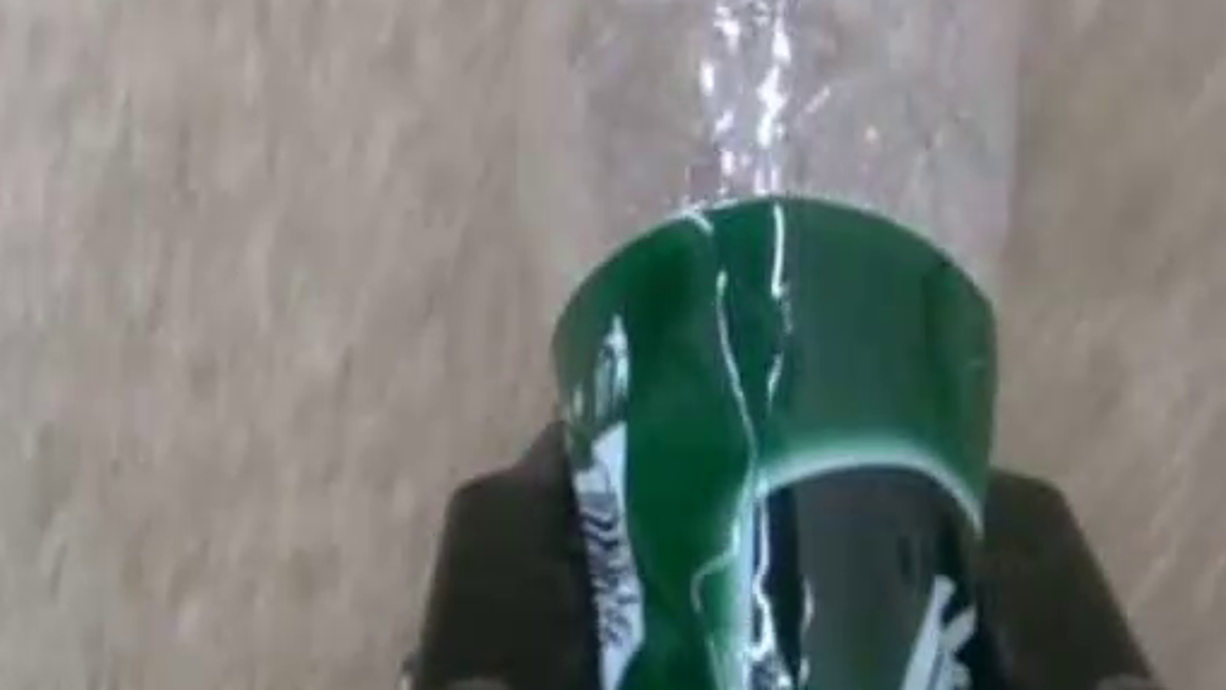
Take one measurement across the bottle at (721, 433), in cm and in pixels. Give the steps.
Real size ≈ 3.9 cm
Edges: (566, 435), (989, 431)
Apparent size = √((989 − 566)² + (435 − 431)²) = 423 px
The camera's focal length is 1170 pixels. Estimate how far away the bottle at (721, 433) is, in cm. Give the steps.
Depth = focal length × real size ÷ apparent size = 1170 × 3.9 ÷ 423 = 10.8 cm
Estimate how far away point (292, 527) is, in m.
0.167
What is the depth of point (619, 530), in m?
0.104
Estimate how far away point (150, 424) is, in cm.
17.3
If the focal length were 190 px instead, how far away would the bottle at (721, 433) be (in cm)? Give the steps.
Depth = focal length × real size ÷ apparent size = 190 × 3.9 ÷ 423 = 1.8 cm
